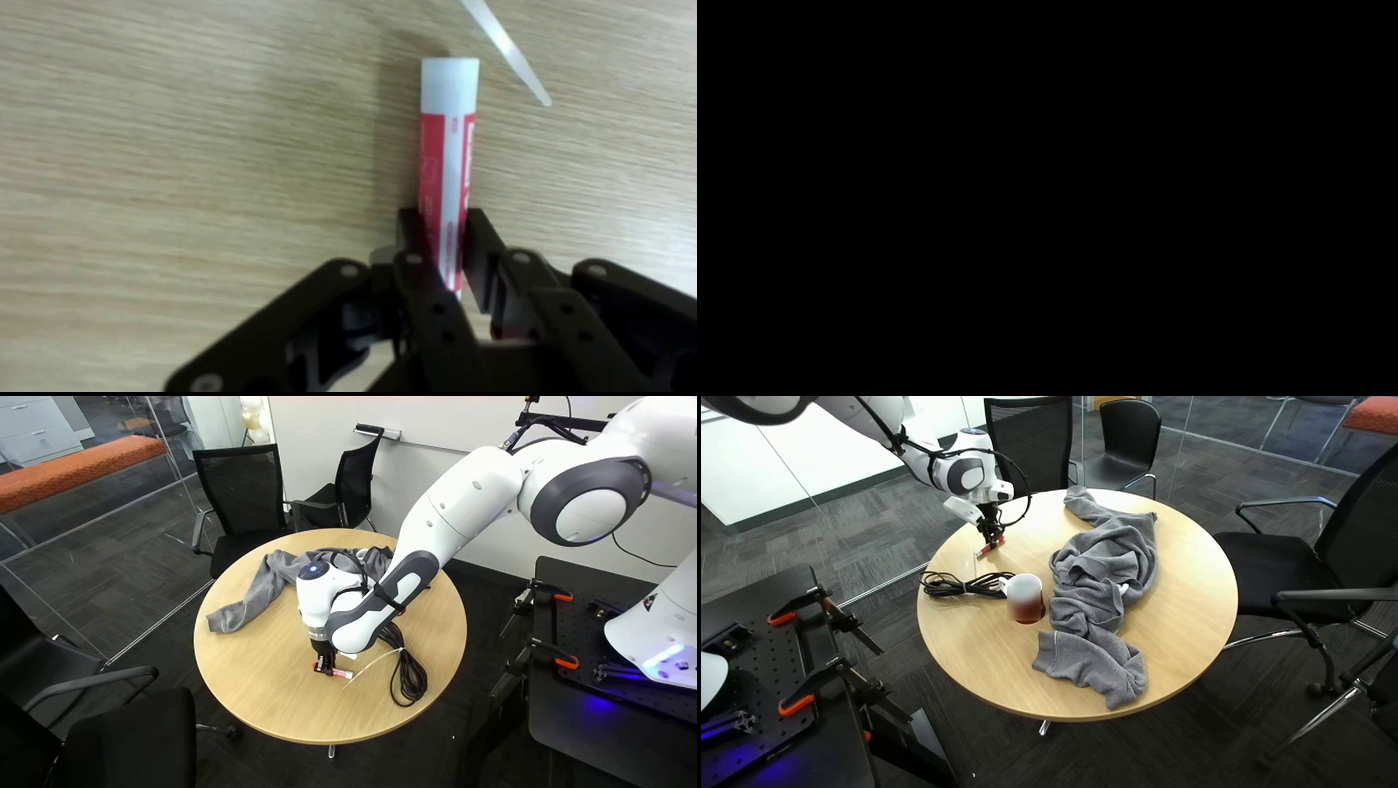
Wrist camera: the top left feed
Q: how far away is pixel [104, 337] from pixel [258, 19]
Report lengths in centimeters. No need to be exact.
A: The vector from pixel [258, 19] to pixel [104, 337] has a length of 13 centimeters.
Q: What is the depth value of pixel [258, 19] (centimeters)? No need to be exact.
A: Pixel [258, 19] lies at roughly 15 centimeters from the camera.
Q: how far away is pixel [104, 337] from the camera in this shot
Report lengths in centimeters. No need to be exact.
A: Looking through the camera, pixel [104, 337] is about 18 centimeters away.
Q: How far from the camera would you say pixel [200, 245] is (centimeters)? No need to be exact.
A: In this image, the depth of pixel [200, 245] is roughly 17 centimeters.
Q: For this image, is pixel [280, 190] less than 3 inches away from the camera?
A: No
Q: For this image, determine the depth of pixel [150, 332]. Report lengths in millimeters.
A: Pixel [150, 332] sits 176 millimeters from the camera.
